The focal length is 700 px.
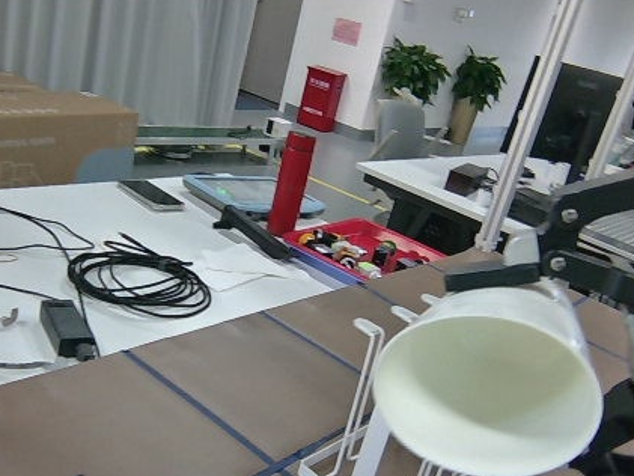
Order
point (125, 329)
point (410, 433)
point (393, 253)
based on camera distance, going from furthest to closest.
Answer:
point (393, 253)
point (125, 329)
point (410, 433)

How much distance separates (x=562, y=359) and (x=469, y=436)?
0.048 metres

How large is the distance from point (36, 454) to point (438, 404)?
43.5 centimetres

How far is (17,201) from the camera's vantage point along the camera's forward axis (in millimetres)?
1312

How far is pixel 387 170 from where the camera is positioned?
2389mm

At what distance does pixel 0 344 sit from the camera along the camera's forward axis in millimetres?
859

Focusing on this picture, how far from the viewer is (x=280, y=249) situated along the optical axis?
1365 mm

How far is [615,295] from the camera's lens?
0.999ft

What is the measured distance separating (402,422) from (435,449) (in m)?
0.018

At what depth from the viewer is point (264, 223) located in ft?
4.984

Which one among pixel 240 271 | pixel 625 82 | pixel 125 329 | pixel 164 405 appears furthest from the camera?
pixel 625 82

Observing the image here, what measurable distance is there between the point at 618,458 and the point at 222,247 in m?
1.086

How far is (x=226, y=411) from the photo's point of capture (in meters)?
0.728

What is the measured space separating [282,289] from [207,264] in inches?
5.75

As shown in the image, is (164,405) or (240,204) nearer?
(164,405)

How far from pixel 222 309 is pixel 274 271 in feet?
0.702

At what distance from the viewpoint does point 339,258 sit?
1383 mm

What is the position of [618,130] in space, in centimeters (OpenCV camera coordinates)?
(78.1, -27.9, 190.2)

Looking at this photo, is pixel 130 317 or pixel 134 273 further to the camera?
pixel 134 273

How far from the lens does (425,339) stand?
0.984 feet

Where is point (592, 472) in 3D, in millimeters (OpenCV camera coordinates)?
(122, 105, 316)

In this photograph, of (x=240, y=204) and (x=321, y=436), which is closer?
(x=321, y=436)

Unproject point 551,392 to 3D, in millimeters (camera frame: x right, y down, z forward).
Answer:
(93, 62, 284)
